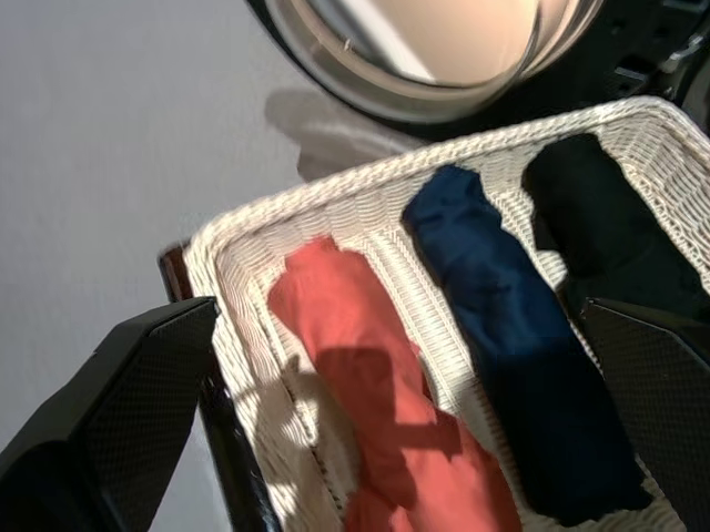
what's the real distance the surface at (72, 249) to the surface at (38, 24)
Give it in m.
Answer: roughly 0.599 meters
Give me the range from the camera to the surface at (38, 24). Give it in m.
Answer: roughly 0.969 meters
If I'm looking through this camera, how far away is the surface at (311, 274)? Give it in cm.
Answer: roughly 30.6 centimeters
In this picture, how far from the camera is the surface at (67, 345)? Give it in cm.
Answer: roughly 71.0 centimeters
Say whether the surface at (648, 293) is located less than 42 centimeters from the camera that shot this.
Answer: yes
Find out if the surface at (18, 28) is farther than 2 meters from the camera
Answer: no
